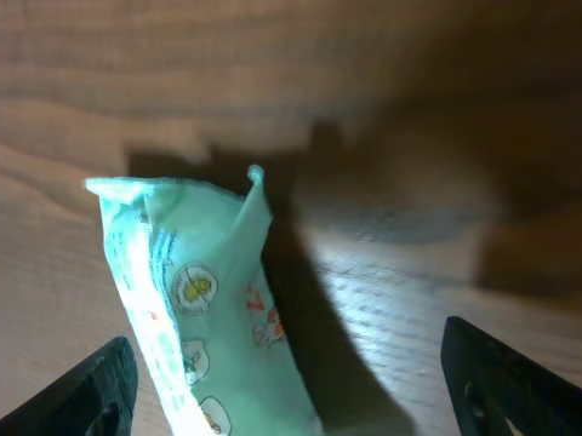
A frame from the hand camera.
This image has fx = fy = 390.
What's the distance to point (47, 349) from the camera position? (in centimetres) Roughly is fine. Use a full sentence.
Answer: The distance between the lens and point (47, 349) is 20 centimetres.
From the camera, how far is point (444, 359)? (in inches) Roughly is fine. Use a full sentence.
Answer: Point (444, 359) appears at a camera distance of 4 inches.
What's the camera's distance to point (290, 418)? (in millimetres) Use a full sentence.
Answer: The camera sees point (290, 418) at a depth of 121 millimetres.
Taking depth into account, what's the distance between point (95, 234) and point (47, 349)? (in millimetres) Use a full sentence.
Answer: The real-world distance between point (95, 234) and point (47, 349) is approximately 82 millimetres.
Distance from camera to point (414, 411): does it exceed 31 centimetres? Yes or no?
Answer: no
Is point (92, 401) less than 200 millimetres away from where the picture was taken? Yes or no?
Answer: yes
